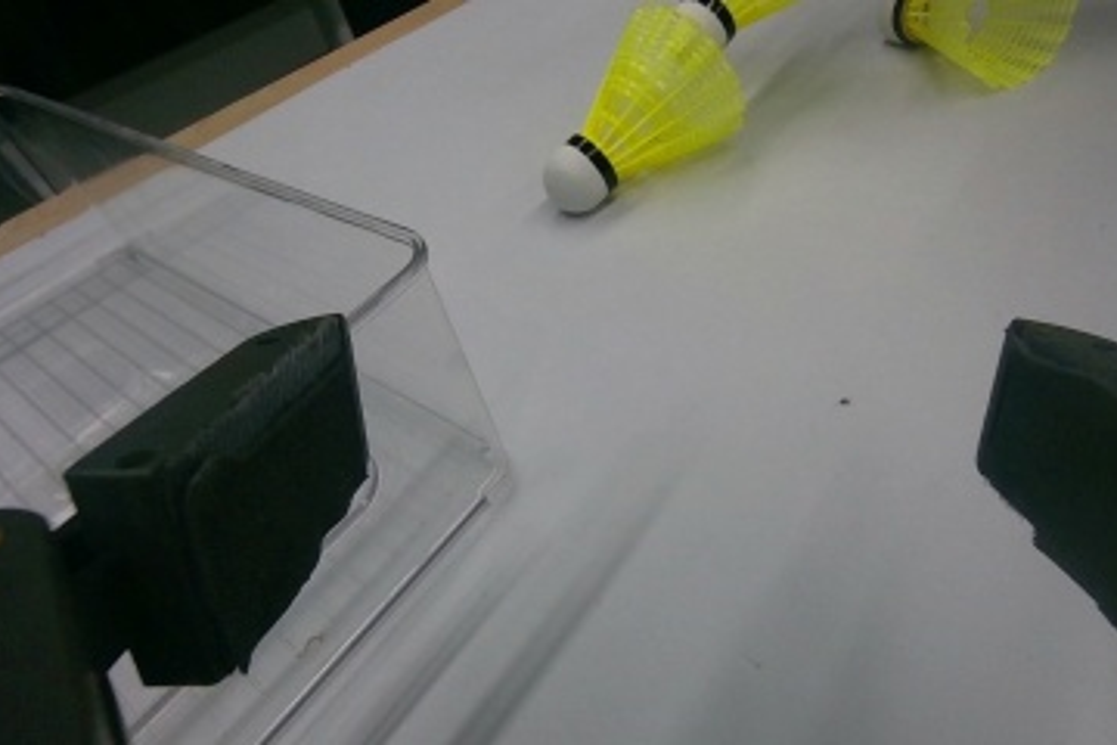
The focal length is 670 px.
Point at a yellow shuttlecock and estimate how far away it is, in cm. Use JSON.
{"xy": [1000, 38], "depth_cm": 29.0}
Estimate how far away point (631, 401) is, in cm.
20.3
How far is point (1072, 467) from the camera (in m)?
0.07
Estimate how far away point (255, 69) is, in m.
1.64
